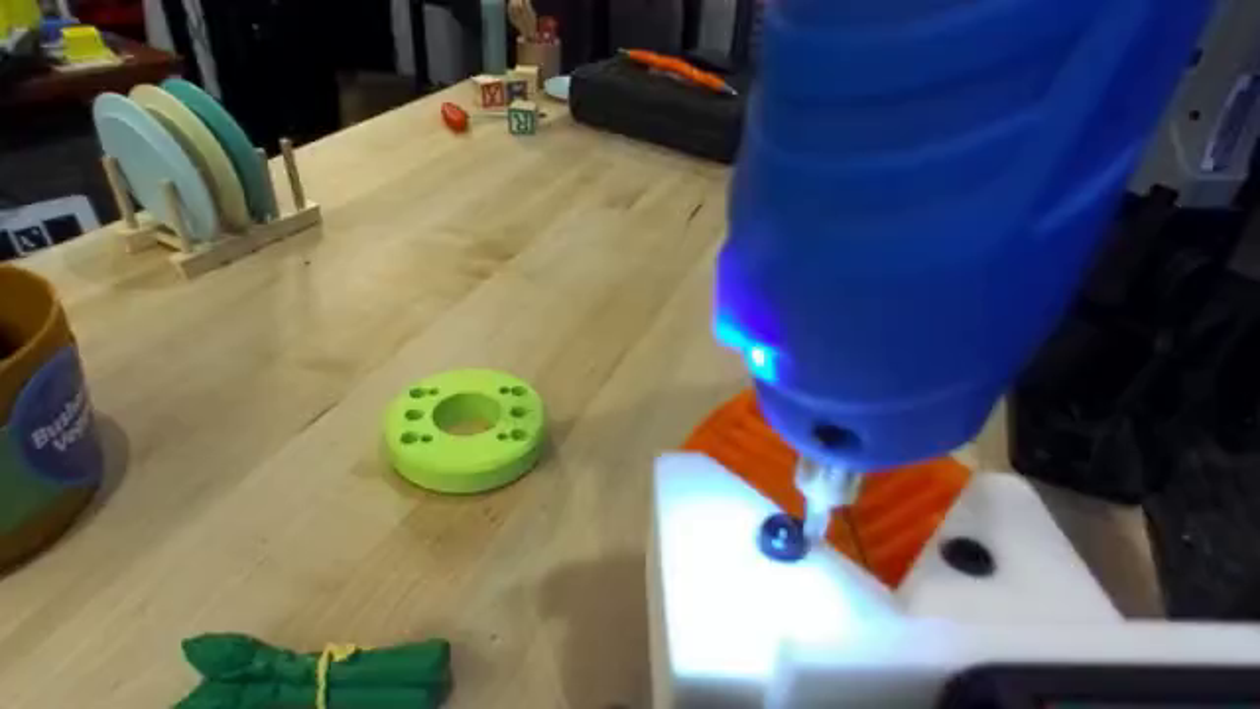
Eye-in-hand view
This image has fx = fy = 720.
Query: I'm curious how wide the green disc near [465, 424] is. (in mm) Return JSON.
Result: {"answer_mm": 85}
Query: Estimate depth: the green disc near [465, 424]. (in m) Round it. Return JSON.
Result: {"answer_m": 0.42}
